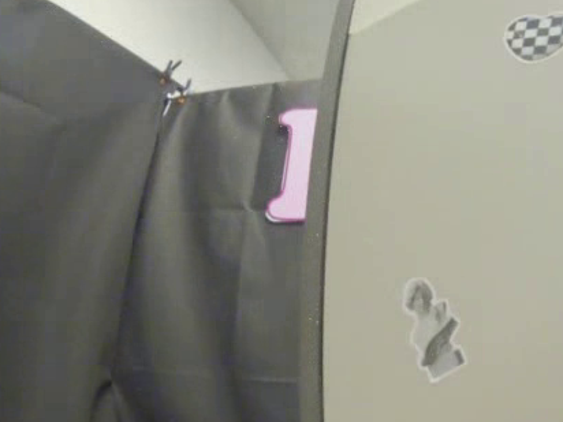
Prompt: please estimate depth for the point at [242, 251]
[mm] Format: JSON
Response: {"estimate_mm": 915}

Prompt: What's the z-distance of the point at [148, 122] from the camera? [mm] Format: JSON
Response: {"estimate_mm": 1137}

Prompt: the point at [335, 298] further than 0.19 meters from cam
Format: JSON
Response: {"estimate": true}

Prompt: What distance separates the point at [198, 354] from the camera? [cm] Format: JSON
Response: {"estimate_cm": 83.0}

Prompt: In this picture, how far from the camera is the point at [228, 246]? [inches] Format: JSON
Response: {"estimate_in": 36.5}

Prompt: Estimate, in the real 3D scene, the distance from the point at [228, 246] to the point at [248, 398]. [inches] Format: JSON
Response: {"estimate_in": 13.9}

